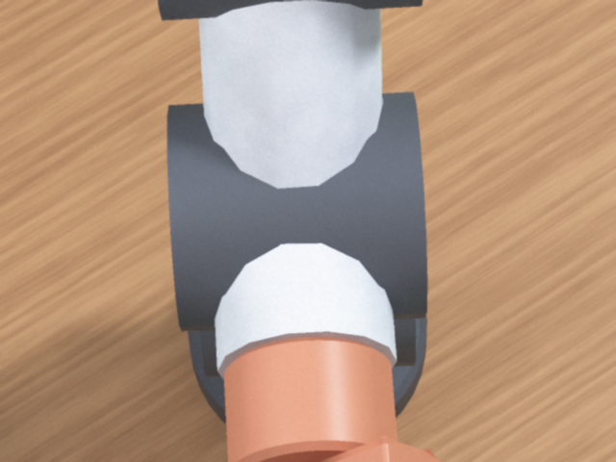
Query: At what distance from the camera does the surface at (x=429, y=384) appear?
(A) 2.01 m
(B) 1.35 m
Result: (B) 1.35 m
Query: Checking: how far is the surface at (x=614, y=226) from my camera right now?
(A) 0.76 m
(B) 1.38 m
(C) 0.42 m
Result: (B) 1.38 m
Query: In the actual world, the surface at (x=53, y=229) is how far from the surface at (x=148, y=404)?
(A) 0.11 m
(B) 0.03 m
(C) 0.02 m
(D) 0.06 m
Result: (A) 0.11 m
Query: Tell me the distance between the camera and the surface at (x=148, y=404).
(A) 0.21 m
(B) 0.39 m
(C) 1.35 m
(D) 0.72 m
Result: (C) 1.35 m
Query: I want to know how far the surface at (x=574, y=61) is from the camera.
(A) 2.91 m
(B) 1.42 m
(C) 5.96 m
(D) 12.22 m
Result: (B) 1.42 m
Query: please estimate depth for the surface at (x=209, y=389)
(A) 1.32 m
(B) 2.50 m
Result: (A) 1.32 m
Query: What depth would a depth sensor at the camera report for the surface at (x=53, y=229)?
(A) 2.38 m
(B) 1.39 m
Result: (B) 1.39 m
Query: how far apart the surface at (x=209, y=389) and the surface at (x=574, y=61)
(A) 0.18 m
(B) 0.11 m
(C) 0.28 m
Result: (C) 0.28 m
